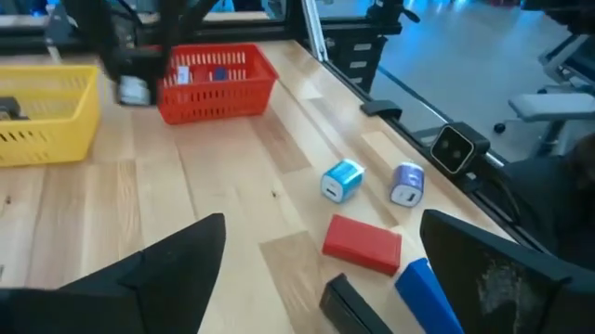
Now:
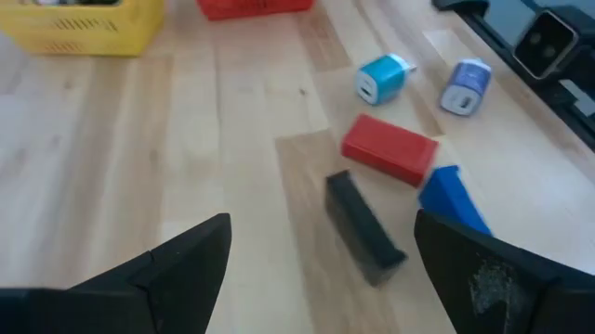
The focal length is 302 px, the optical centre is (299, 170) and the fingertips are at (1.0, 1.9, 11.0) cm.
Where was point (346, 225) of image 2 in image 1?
[353, 328]
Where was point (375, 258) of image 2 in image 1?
out of view
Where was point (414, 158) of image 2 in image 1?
[388, 252]
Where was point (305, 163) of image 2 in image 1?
[292, 266]
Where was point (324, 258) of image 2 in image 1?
out of view
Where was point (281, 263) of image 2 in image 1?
out of view
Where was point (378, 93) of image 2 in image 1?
[343, 193]
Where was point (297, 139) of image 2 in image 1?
[280, 242]
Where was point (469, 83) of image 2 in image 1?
[412, 182]
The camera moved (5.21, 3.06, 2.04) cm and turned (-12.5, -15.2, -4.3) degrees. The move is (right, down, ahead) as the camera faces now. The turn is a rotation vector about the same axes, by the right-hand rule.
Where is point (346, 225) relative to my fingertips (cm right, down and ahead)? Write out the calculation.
In image 1: (353, 328)
Lens distortion: small
Corrected for the turn = (353, 328) rotated by (12.5, 15.2, 4.3) degrees = (423, 266)
Disparity in x = 423 - 346 = 77 px
Pixels from centre = 423 - 299 = 124 px
Depth = (focal length × move right - pixels from centre × move ahead) / disparity = (302 × 5.21 - 124 × 2.04) / 77 = (1573.42 - 252.96) / 77 = 1320.46 / 77 = 17.1 cm
Right of the camera = (x - centre x) × depth / focal length = (346 - 299) × 17.1 / 302 = 2.7 cm
Down from the camera = (y - centre y) × depth / focal length = (225 - 170) × 17.1 / 302 = 3.1 cm
From the fingertips = (right, down, depth) - fingertips = (2.7, 3.1, 17.1) - (1.0, 1.9, 11.0) = (1.7, 1.2, 6.1) cm
Would closing now pinch that exact spot? no
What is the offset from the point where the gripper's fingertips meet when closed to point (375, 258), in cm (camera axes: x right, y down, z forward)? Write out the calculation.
In image 1: out of view, so can't triangulate
Estimated depth ≈ 15.1 cm
Right of the camera = (x - centre x) × depth / focal length = (375 - 299) × 15.1 / 302 = 3.8 cm
Down from the camera = (y - centre y) × depth / focal length = (258 - 170) × 15.1 / 302 = 4.4 cm
From the fingertips = (right, down, depth) - fingertips = (3.8, 4.4, 15.1) - (1.0, 1.9, 11.0) = (2.8, 2.5, 4.1) cm
Would closing now pinch that exact spot? no
